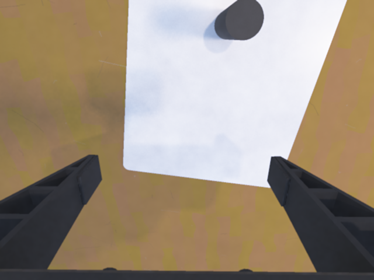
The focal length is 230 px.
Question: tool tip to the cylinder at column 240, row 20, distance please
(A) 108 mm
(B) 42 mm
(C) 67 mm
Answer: (A)

